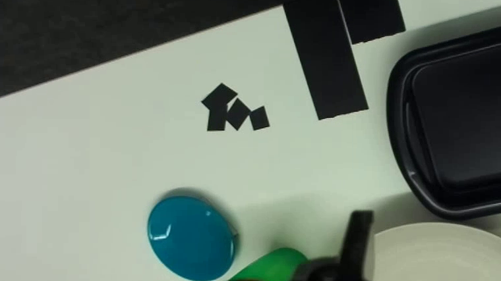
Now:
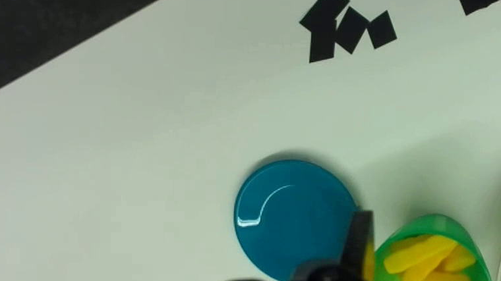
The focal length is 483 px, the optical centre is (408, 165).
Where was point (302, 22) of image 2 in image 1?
[203, 101]
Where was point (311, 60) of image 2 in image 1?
[208, 129]
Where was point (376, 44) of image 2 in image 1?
[254, 127]
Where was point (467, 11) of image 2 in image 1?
[319, 117]
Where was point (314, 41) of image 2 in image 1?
[211, 117]
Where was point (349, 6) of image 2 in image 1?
[237, 97]
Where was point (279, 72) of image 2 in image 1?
[185, 133]
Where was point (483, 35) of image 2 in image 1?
[329, 135]
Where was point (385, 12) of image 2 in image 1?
[262, 107]
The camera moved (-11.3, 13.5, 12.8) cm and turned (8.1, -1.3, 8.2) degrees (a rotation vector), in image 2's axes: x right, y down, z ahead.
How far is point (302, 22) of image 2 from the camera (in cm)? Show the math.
In image 1: (203, 101)
Lens distortion: small
Corrected for the turn = (203, 101) rotated by (-8.1, 1.3, -8.2) degrees = (215, 198)
Parallax in y = 198 - 22 = 176 px
Pixels from centre = 198 - 165 = 33 px
Depth = (focal length × move down - pixels from centre × move ahead) / parallax = (483 × 13.5 - 33 × 12.8) / 176 = (6520.5 - 422.4) / 176 = 6098.1 / 176 = 34.6 cm
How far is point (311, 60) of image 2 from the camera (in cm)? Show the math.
In image 1: (208, 129)
Lens distortion: small
Corrected for the turn = (208, 129) rotated by (-8.1, 1.3, -8.2) degrees = (222, 225)
Parallax in y = 225 - 60 = 165 px
Pixels from centre = 225 - 165 = 60 px
Depth = (focal length × move down - pixels from centre × move ahead) / parallax = (483 × 13.5 - 60 × 12.8) / 165 = (6520.5 - 768) / 165 = 5752.5 / 165 = 34.9 cm
